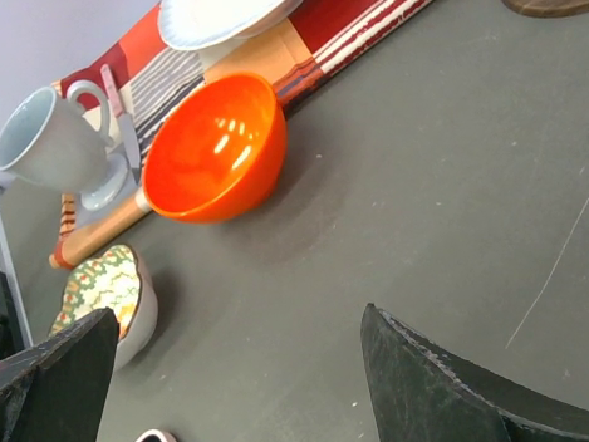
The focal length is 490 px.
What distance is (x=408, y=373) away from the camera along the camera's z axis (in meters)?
0.108

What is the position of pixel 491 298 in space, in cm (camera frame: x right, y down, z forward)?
(9.3, 3.7, 24.0)

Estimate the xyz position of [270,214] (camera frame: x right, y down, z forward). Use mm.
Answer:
(-17, -4, 344)

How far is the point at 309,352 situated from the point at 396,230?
8.5 cm

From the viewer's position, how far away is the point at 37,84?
2.056 feet

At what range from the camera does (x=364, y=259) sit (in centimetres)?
28.7

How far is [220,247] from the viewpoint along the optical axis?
0.354 m

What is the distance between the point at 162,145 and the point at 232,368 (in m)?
0.170

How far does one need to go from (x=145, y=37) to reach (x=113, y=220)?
271 millimetres

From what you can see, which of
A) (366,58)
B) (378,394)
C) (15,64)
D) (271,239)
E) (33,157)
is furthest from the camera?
(15,64)

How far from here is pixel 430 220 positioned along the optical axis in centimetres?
27.8

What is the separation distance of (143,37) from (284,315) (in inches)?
16.97

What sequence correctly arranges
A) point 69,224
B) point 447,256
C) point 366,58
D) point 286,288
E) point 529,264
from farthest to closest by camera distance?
point 69,224, point 366,58, point 286,288, point 447,256, point 529,264

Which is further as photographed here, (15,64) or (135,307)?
(15,64)

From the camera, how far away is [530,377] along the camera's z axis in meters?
0.215

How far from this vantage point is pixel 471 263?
0.254 metres

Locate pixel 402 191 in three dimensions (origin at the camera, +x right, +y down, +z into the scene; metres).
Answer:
(0.063, -0.017, 0.296)

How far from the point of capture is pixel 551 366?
214 millimetres

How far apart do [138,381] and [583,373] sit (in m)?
0.266

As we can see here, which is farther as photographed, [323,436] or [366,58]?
[366,58]

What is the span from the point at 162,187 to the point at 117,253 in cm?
6.5

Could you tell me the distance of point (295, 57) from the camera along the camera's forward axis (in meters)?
0.398

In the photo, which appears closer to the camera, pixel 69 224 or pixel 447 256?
pixel 447 256
